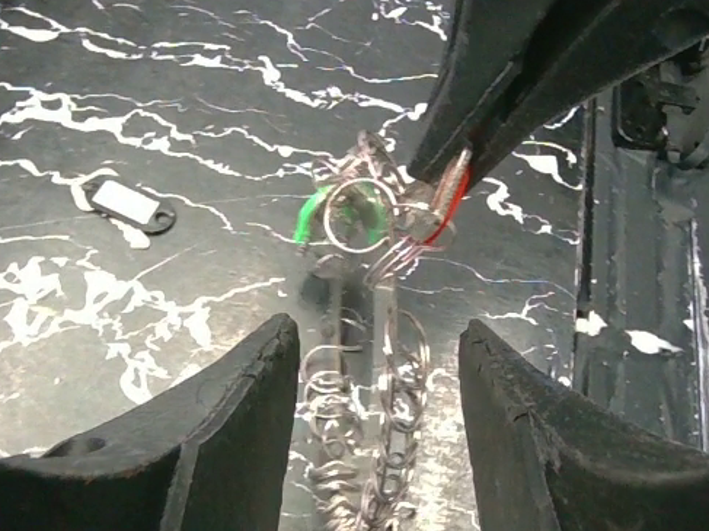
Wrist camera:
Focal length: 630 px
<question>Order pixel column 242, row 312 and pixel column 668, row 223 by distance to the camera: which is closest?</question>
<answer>Pixel column 242, row 312.</answer>
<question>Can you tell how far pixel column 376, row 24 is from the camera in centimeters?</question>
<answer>41.1cm from the camera.</answer>
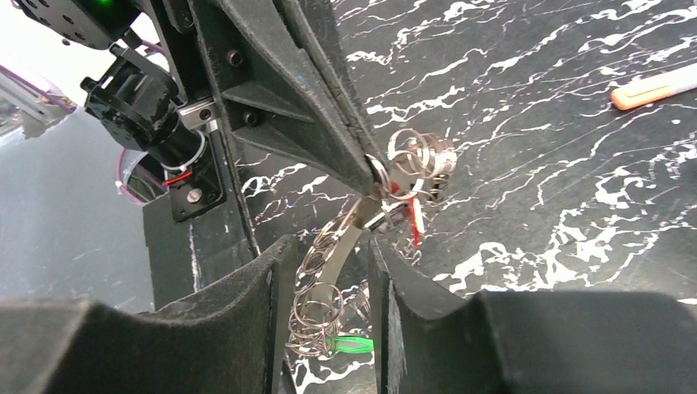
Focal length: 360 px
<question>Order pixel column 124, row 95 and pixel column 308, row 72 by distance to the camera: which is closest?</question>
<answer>Pixel column 308, row 72.</answer>
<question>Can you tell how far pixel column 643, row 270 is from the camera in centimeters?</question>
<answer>27.4cm from the camera.</answer>
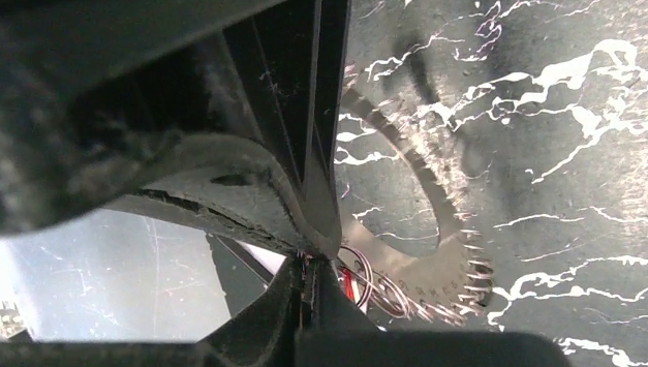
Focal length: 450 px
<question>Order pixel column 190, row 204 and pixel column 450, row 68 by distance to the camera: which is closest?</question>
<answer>Pixel column 190, row 204.</answer>
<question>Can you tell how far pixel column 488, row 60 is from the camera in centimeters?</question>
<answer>27.8cm from the camera.</answer>
